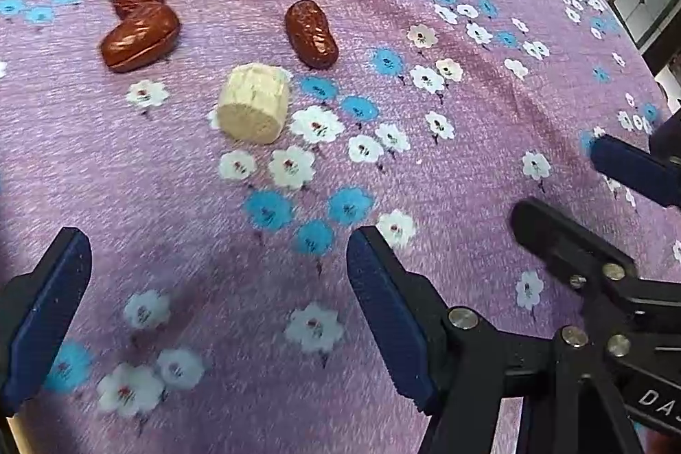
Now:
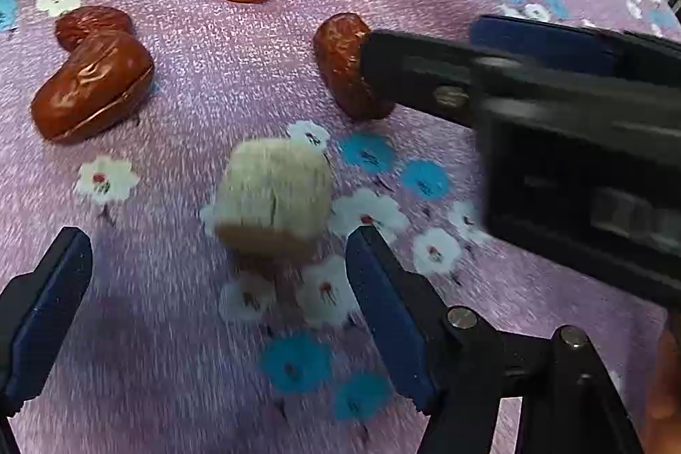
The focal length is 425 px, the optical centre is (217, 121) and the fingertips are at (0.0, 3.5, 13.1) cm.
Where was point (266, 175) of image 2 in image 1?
[250, 78]
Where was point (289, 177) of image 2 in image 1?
[263, 80]
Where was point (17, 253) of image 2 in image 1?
[84, 136]
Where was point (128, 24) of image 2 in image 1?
[164, 1]
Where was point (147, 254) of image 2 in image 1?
[173, 137]
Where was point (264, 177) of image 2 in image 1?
[249, 79]
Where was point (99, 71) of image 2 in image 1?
[148, 24]
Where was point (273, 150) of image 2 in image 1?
[255, 67]
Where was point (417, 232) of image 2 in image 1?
[351, 135]
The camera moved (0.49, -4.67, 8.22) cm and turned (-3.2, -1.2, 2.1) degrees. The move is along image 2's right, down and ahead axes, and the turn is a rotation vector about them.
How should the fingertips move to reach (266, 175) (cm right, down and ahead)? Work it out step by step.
Match in image 1: (250, 78)
Lens distortion: small
Corrected for the turn = (250, 78) rotated by (3.2, 1.2, -2.1) degrees = (257, 52)
Disparity in y = 52 − 175 = -123 px
Pixels from centre = 52 − 121 = -69 px
Depth = (focal length × move down − pixels from centre × move ahead) / disparity = (425 × (-4.67) − (-69) × 8.22) / (-123) = (-1984.75 − (-567.18)) / (-123) = -1417.57 / (-123) = 11.5 cm
Right of the camera = (x − centre x) × depth / focal length = (266 − 217) × 11.5 / 425 = 1.3 cm
Down from the camera = (y − centre y) × depth / focal length = (175 − 121) × 11.5 / 425 = 1.5 cm
Offset = (right, down, depth) − fingertips = (1.3, 1.5, 11.5) − (0.0, 3.5, 13.1) = (1.3, -2.0, -1.6) cm
Between the fingers? no
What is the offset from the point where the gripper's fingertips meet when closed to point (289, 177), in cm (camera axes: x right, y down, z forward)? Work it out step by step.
Match in image 1: (263, 80)
Lens distortion: small
Corrected for the turn = (263, 80) rotated by (3.2, 1.2, -2.1) degrees = (270, 54)
Disparity in y = 54 − 177 = -123 px
Pixels from centre = 54 − 121 = -67 px
Depth = (focal length × move down − pixels from centre × move ahead) / disparity = (425 × (-4.67) − (-67) × 8.22) / (-123) = (-1984.75 − (-550.74)) / (-123) = -1434.01 / (-123) = 11.7 cm
Right of the camera = (x − centre x) × depth / focal length = (289 − 217) × 11.7 / 425 = 2.0 cm
Down from the camera = (y − centre y) × depth / focal length = (177 − 121) × 11.7 / 425 = 1.5 cm
Offset = (right, down, depth) − fingertips = (2.0, 1.5, 11.7) − (0.0, 3.5, 13.1) = (2.0, -2.0, -1.4) cm
Between the fingers? no
